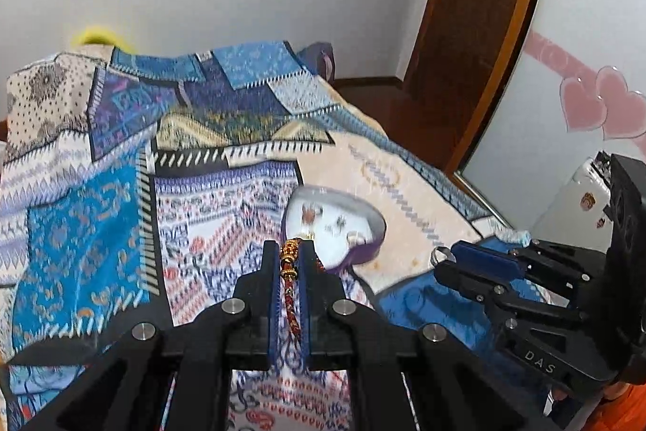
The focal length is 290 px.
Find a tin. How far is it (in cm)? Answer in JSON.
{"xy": [337, 224], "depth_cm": 28.1}
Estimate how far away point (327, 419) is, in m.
0.142
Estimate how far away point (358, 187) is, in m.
0.345
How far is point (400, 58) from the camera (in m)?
2.071
